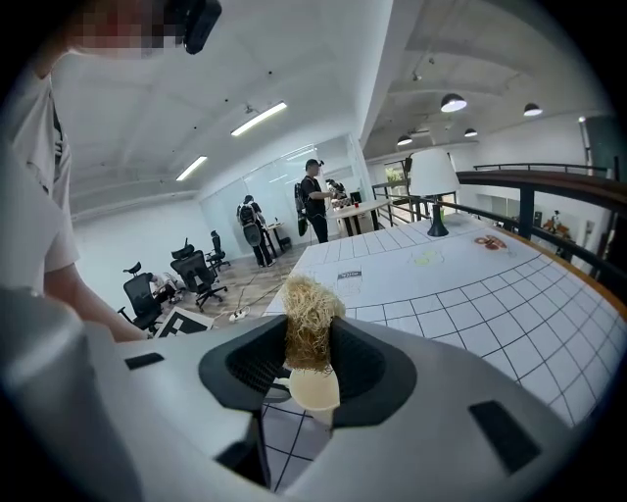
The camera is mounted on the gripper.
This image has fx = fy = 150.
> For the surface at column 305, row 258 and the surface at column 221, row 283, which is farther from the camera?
The surface at column 221, row 283
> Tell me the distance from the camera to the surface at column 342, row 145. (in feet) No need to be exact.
Approx. 11 feet
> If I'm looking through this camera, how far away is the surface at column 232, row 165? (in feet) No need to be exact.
Approx. 12 feet
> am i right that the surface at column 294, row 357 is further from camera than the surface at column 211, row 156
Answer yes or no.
No
